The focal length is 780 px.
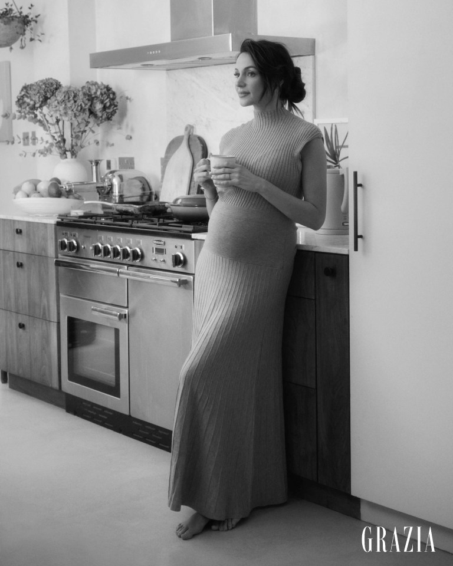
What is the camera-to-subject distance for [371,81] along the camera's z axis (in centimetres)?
224

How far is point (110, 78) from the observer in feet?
13.9

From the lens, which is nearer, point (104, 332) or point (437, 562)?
point (437, 562)

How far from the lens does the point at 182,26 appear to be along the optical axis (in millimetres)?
3424

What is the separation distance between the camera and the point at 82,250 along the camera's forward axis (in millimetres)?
3385

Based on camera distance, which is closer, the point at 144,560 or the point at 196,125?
the point at 144,560

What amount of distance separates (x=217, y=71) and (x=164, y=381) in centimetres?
151

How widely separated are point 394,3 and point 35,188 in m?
2.22

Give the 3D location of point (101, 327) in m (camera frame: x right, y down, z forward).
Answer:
(-0.54, 0.19, 3.35)

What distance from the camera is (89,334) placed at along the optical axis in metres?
3.42

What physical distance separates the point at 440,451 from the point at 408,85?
1.03 metres

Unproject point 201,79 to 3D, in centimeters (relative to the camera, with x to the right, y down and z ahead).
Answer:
(-12, -97, 373)

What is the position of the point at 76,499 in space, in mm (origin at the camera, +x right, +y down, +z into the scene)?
(-514, 742, 2680)

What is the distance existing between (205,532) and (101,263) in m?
1.29

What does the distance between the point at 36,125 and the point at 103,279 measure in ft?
5.78

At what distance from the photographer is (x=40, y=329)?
12.1 ft

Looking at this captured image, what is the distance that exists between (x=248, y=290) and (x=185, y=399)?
385 millimetres

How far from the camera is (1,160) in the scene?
4.95m

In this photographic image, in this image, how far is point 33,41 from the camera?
4.61m

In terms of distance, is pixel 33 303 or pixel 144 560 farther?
pixel 33 303

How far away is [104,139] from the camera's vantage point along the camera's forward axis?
14.2 feet
